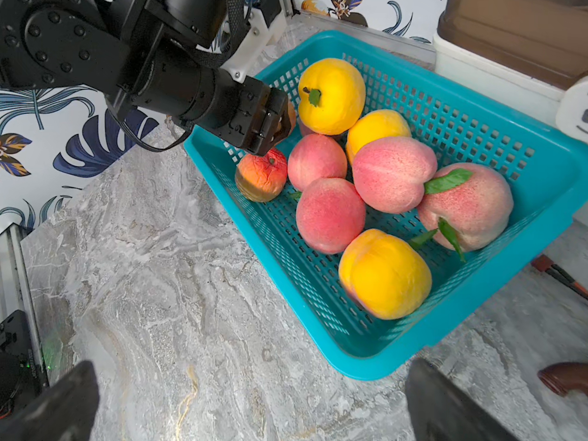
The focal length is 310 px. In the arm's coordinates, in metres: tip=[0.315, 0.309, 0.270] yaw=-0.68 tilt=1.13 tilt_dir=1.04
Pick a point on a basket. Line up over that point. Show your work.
Basket: pixel (553, 171)
Going straight down, the gripper lands at: (334, 428)
Error right in the image ≈ 0.214 m
Error up in the image ≈ 0.164 m
Image right, in the arm's axes = (cos(yaw), sin(yaw)) = (cos(-0.68), sin(-0.68)) = (0.778, -0.629)
Image up, in the arm's axes = (-sin(yaw), cos(yaw)) = (0.629, 0.778)
Move = error right * image right + error up * image up = 0.214 * (0.778, -0.629) + 0.164 * (0.629, 0.778) = (0.270, -0.007) m
Goal = tip + move = (0.315, 0.309) + (0.270, -0.007) = (0.585, 0.302) m
Length of the move = sqrt(0.270^2 + (-0.007)^2) = 0.270 m
Lined up to begin with (within 0.02 m)? 0.270 >= 0.02, so no
